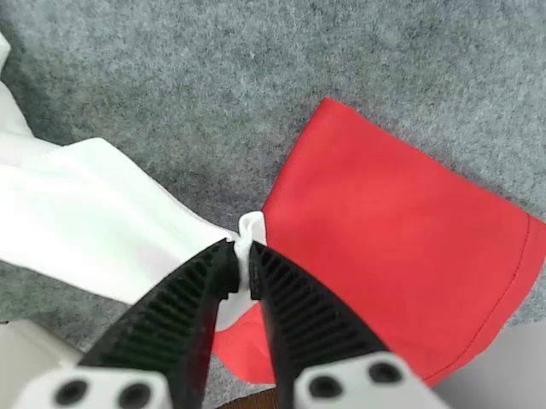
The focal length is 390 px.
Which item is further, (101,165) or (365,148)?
(365,148)

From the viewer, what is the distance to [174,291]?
104mm

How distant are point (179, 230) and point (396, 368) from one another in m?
0.105

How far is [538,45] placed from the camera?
0.661ft

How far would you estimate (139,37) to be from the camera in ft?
0.559

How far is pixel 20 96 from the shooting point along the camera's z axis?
169mm

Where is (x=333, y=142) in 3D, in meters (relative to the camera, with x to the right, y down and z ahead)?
(0.032, -0.027, 0.187)

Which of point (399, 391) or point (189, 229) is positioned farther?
point (189, 229)

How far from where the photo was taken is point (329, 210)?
19.5cm

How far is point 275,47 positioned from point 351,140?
0.056 m

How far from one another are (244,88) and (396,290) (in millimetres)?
134

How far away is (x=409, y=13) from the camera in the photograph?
18.6cm

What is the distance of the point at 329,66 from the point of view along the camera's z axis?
187 millimetres

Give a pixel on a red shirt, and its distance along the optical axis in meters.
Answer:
(385, 248), 0.205 meters

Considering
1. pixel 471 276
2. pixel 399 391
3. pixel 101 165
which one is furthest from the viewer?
pixel 471 276

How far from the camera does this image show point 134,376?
74 mm

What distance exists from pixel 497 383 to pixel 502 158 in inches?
22.28

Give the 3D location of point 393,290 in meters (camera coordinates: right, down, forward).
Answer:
(0.069, 0.050, 0.212)

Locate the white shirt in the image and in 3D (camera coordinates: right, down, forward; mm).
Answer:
(84,212), at (-73, 5, 155)
